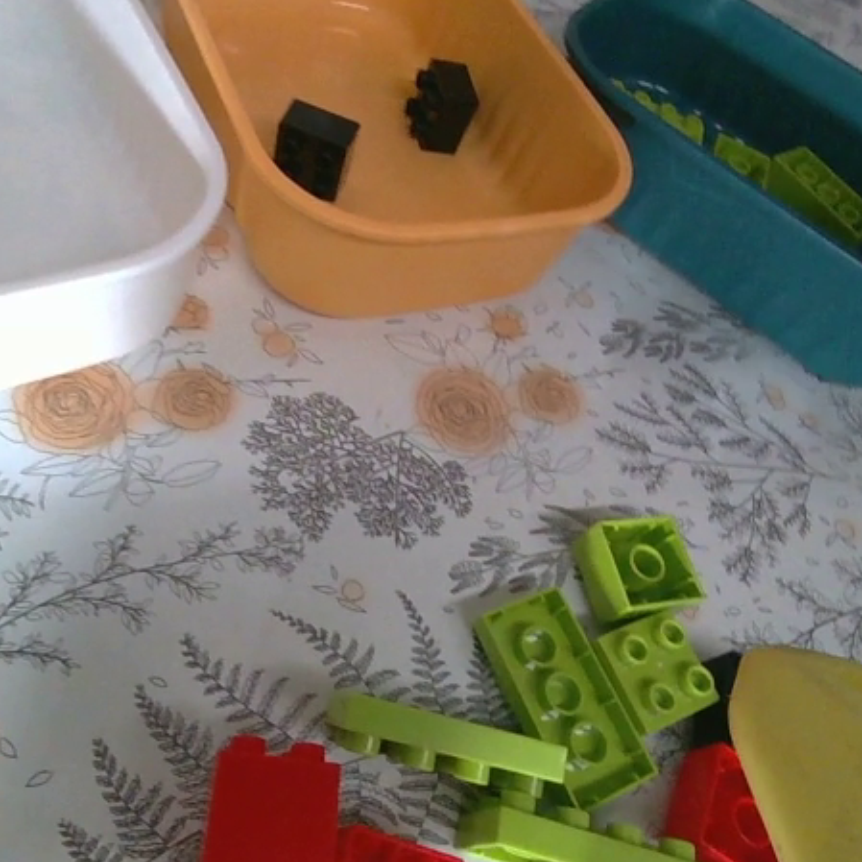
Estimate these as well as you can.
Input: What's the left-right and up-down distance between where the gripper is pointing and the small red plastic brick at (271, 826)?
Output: Left by 0.020 m, then down by 0.095 m.
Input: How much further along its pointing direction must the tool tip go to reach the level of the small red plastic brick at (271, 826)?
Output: 0.050 m.
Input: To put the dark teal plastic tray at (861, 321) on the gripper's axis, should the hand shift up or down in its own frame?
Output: Down.
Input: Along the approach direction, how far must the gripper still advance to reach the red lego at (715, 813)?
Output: 0.076 m.
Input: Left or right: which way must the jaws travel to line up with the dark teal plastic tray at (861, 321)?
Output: Right.
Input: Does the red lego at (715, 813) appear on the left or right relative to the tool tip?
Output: Right.
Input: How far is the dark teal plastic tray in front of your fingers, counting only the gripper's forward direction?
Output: 0.239 m.
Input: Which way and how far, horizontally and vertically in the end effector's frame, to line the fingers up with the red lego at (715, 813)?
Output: Right by 0.107 m, then down by 0.127 m.
